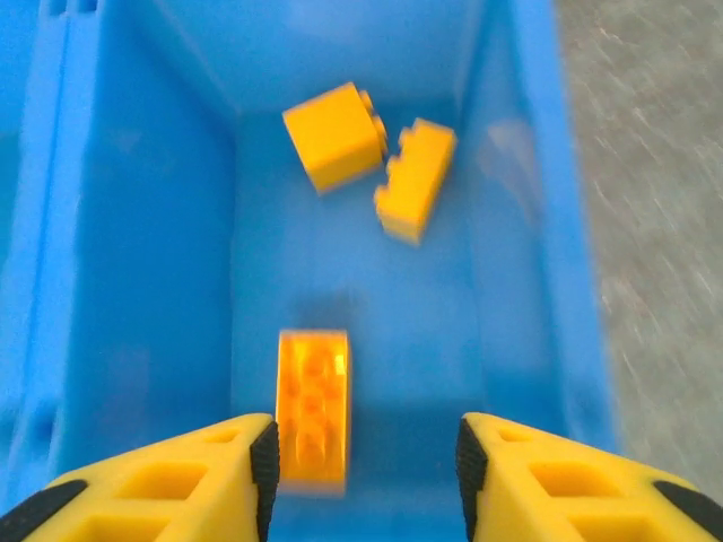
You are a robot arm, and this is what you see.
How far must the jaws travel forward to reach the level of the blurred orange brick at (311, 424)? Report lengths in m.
0.075 m.

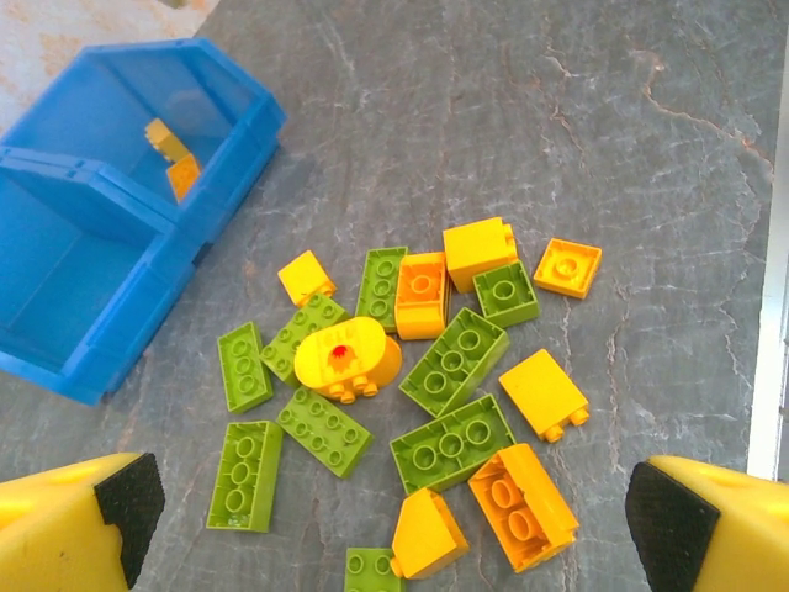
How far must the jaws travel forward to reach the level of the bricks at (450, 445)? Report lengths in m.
0.137 m.

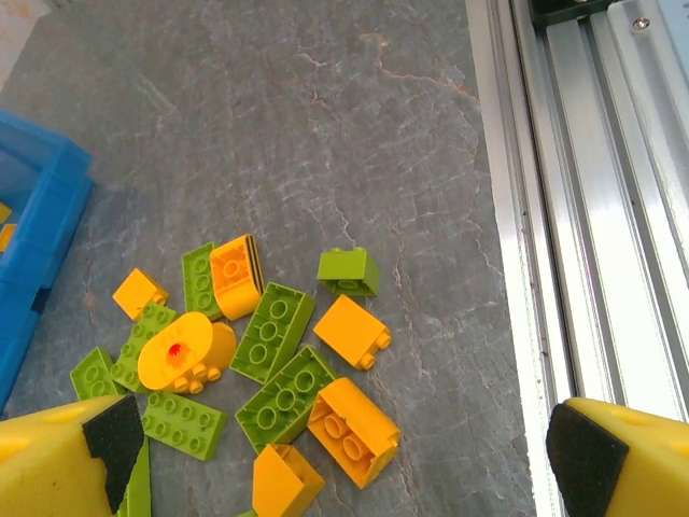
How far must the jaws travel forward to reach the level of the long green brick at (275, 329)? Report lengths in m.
0.169 m.

